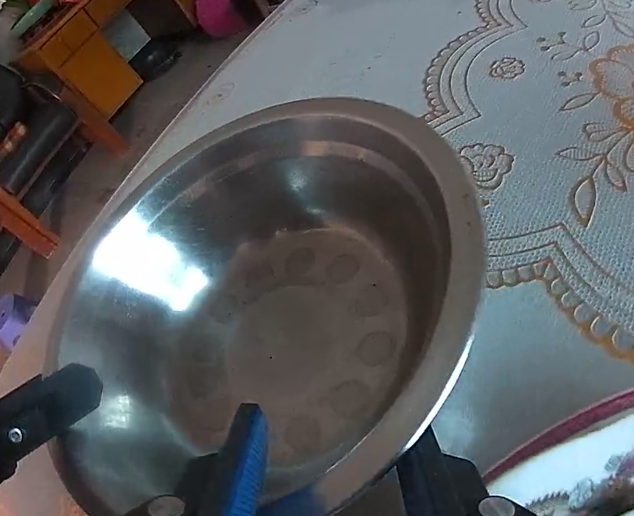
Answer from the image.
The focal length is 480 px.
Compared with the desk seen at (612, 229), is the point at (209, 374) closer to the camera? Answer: Nope
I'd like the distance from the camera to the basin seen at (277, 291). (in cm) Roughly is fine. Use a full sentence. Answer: In camera coordinates, the basin seen at (277, 291) has a depth of 19 centimeters.
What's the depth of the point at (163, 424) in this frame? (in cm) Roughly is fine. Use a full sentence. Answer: The point at (163, 424) has a depth from the camera of 17 centimeters.
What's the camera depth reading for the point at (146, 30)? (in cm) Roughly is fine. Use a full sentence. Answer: The distance between the lens and the point at (146, 30) is 277 centimeters.
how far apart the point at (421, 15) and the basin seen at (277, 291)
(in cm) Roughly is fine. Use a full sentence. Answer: Measured point to point, the point at (421, 15) and the basin seen at (277, 291) are 23 centimeters apart.
